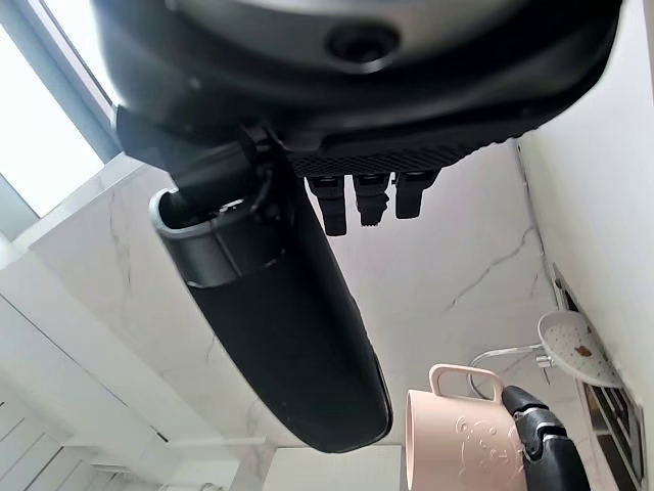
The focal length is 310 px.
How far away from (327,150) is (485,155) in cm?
76.6

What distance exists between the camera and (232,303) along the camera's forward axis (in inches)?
2.63

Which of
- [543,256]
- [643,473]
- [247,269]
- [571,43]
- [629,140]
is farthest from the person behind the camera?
[543,256]

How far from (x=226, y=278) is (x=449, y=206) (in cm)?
80.6

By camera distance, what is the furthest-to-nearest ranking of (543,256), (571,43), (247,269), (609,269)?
1. (543,256)
2. (609,269)
3. (247,269)
4. (571,43)

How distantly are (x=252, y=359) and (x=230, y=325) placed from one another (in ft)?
0.04

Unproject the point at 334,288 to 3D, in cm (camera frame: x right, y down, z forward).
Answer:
(0.2, 0.8, 7.4)

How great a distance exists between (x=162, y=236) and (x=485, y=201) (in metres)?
0.82

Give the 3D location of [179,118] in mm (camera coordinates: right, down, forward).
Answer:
(-25, -23, 53)

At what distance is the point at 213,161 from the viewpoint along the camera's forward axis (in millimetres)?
58

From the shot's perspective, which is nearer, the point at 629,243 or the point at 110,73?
the point at 110,73

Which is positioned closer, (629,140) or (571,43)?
(571,43)

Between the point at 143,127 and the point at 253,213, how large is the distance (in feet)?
0.08

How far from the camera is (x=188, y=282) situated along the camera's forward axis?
66mm

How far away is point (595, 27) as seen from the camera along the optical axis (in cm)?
4.3

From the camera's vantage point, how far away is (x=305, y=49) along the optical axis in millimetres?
45

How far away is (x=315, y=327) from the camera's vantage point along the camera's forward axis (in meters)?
0.07

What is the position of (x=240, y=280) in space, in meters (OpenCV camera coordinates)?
(-0.018, 0.005, 0.065)

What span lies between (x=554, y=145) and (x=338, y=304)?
46.7cm

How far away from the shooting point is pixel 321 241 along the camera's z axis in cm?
7.4

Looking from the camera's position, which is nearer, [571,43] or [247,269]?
[571,43]

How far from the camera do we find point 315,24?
42mm

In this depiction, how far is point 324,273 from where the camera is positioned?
0.236 feet
